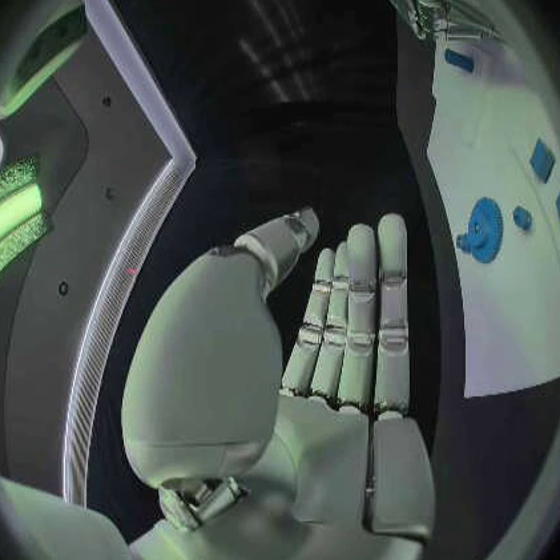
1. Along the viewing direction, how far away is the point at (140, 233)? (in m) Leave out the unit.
1.166
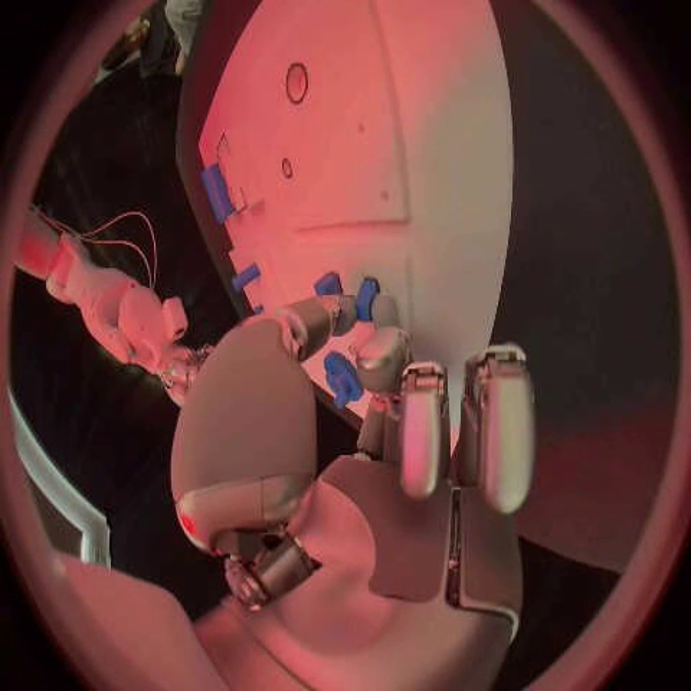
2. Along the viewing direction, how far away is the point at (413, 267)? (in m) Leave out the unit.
0.106
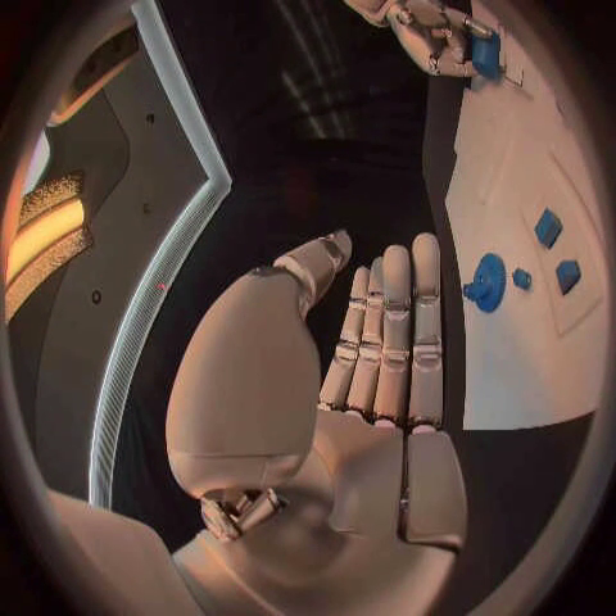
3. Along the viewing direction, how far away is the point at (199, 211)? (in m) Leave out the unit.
1.331
